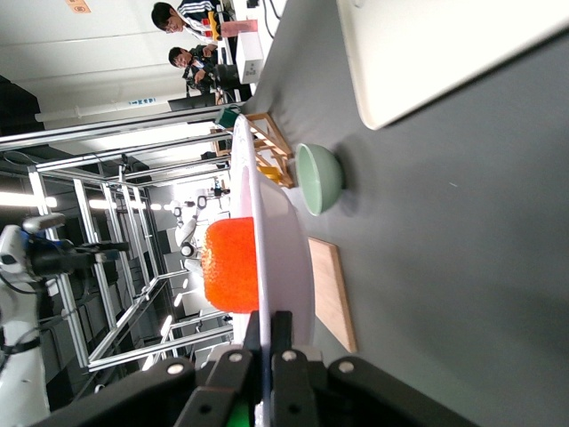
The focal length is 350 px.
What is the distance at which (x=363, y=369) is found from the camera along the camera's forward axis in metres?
0.11

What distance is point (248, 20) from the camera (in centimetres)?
107.3

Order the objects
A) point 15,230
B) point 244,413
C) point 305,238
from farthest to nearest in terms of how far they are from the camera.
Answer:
point 15,230
point 305,238
point 244,413

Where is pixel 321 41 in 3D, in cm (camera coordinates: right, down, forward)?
(5.7, -29.4, 58.1)

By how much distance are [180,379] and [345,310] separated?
67.8cm

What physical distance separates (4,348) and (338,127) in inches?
31.29

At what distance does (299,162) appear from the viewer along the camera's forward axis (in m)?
0.67

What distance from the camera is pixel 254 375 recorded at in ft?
0.42

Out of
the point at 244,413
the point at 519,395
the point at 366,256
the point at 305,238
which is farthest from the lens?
the point at 366,256

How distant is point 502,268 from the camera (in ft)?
0.96

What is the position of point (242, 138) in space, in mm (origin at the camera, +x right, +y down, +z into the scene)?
(-28, -47, 212)

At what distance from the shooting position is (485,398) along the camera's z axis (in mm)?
348

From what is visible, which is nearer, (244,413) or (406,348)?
(244,413)

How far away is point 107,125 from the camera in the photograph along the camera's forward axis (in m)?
1.35

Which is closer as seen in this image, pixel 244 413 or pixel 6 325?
pixel 244 413

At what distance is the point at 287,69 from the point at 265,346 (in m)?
0.79

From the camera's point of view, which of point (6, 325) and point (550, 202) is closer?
point (550, 202)

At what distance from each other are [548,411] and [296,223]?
0.906 ft

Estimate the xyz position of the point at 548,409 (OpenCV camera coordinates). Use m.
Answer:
(0.210, 0.157, 0.276)

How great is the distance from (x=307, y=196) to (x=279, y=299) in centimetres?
53.2

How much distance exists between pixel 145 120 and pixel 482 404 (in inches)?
55.66

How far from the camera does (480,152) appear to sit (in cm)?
29.0

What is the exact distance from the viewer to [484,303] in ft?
1.06
